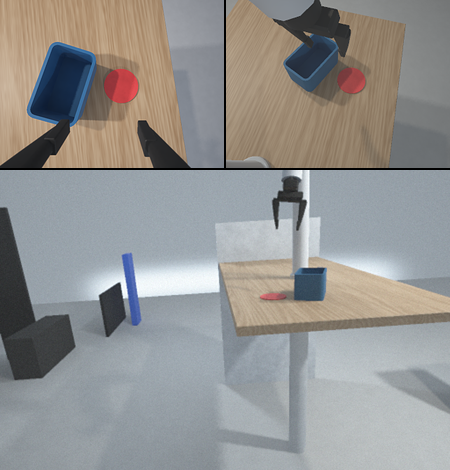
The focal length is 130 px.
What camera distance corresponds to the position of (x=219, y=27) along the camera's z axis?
1495 millimetres

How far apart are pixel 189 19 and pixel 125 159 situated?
5.481 ft

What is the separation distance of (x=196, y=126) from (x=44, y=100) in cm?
152.5

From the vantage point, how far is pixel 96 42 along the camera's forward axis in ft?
1.200

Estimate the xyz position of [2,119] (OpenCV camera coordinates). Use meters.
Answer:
(-0.270, 0.086, 0.323)

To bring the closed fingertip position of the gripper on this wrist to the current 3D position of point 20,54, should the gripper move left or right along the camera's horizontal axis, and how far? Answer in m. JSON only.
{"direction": "left", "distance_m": 0.230}

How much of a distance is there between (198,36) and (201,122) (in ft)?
3.036

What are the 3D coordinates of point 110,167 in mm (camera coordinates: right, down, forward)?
(-4, 214, 337)

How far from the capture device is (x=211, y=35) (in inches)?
58.05

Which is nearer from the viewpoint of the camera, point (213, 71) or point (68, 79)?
point (68, 79)

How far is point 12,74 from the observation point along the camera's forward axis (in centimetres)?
33.6

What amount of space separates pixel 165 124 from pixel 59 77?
311 millimetres

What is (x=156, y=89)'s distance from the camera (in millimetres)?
369

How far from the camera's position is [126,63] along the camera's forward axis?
368mm

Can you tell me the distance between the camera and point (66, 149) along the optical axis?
331 millimetres

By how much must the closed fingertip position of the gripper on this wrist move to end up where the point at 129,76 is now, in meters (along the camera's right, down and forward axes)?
(0.057, -0.062, 0.237)

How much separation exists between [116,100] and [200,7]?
176.5 centimetres

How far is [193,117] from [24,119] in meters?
1.498

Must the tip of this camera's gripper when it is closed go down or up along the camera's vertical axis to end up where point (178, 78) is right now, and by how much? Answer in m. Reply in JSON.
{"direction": "up", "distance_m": 0.102}

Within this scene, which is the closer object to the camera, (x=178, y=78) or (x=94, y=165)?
(x=94, y=165)

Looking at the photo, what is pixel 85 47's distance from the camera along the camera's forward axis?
14.22 inches

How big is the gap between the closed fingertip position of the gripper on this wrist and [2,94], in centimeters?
33.5

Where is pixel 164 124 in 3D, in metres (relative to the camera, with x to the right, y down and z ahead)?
(0.142, 0.110, 0.362)

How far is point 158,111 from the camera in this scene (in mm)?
364

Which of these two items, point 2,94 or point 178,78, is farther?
point 178,78
